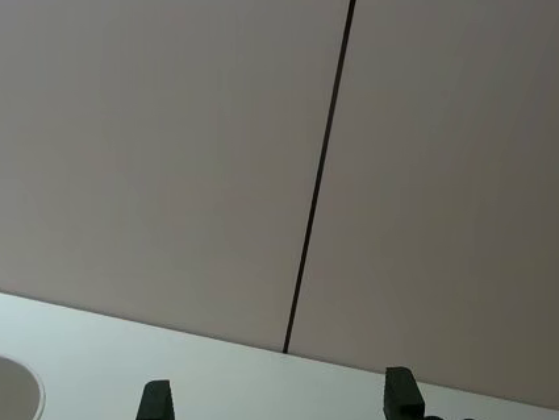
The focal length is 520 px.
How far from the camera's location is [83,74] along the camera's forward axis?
0.425 meters

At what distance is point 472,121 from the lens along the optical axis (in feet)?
1.278

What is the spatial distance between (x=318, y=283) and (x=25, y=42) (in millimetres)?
318

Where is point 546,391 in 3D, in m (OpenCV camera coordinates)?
(0.244, 0.166, 0.467)

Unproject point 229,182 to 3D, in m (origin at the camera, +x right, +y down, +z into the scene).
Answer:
(-0.042, -0.023, 0.439)

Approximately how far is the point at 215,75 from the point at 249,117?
4.2 cm

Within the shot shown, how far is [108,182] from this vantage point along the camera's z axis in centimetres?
45.7

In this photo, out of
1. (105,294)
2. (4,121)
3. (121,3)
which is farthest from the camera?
(105,294)

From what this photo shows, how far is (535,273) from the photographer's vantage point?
1.394 ft

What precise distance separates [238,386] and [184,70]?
0.884 ft

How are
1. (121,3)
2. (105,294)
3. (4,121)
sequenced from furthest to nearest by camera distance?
(105,294)
(4,121)
(121,3)

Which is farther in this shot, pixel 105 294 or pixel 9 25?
pixel 105 294

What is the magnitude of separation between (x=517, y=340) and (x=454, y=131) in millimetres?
198

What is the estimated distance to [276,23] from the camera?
38.7 centimetres

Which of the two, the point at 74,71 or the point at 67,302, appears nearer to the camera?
the point at 74,71

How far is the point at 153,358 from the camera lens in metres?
0.463

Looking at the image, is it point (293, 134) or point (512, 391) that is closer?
point (293, 134)

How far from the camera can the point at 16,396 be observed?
0.279m

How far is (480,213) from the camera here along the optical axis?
414 mm

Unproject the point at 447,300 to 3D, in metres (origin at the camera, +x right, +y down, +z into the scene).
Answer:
(0.146, 0.079, 0.448)

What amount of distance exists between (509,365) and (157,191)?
35.1 centimetres

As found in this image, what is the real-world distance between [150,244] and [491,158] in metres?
0.298

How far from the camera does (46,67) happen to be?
42.8cm
